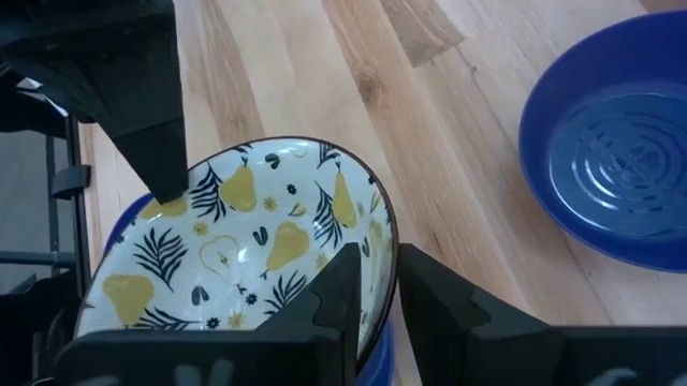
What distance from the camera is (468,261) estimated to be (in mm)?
209

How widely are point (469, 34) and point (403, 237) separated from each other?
0.145 m

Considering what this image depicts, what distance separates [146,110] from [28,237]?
2.010m

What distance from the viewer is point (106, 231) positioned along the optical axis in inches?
13.49

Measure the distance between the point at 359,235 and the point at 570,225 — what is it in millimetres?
108

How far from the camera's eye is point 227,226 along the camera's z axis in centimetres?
16.5

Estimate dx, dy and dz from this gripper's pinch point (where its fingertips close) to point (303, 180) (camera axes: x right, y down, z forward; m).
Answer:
(-0.029, -0.024, 0.044)

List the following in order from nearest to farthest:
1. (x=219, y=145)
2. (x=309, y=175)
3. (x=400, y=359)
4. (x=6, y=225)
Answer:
(x=309, y=175)
(x=400, y=359)
(x=219, y=145)
(x=6, y=225)

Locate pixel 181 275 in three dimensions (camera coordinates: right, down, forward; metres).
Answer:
(-0.074, 0.036, 0.157)

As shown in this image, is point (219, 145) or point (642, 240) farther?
point (219, 145)

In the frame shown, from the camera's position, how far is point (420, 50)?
0.814ft

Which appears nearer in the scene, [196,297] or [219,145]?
[196,297]

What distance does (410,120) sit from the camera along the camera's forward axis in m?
0.241

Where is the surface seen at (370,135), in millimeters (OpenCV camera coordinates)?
(18, -42, 251)

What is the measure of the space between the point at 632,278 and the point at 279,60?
284 millimetres

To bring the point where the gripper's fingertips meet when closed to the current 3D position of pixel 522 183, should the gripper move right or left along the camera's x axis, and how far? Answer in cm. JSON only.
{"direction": "right", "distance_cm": 9.4}

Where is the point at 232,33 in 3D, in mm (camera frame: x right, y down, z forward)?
(-106, -151, 325)

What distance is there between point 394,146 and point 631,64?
0.442 ft

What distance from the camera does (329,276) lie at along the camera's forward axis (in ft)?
0.268

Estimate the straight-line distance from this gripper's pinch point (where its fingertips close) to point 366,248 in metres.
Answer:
0.022

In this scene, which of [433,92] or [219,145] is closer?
[433,92]

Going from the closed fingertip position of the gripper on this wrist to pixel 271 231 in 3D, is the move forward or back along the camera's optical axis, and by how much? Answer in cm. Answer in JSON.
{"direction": "forward", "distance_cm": 5.5}

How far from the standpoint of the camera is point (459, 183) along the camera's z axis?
8.67 inches

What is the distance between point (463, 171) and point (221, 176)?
0.145 m

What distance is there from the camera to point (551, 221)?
0.197 meters

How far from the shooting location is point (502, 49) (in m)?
0.226

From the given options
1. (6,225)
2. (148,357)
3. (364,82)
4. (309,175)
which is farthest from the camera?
(6,225)
